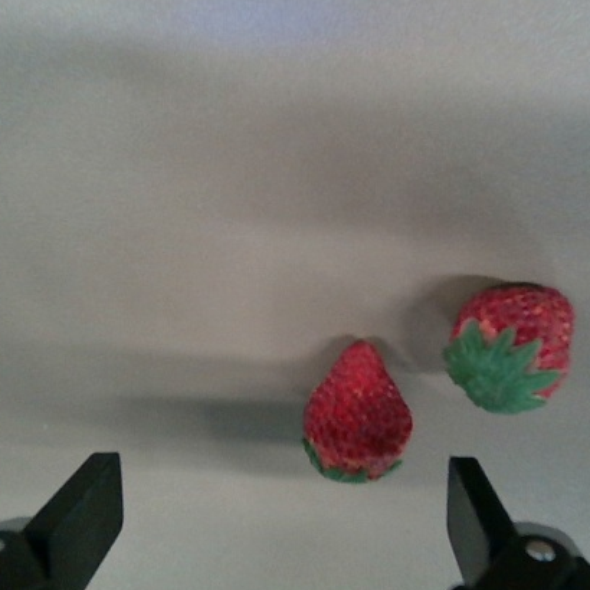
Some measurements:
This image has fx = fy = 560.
[request] State the lateral offset of the rounder strawberry at (513, 344) with respect to the gripper tips. Use centimeters.
[reply] right 5.6 centimetres
[request] According to the camera on the gripper, do we move up or down to point at the rounder strawberry at (513, 344)?
[reply] up
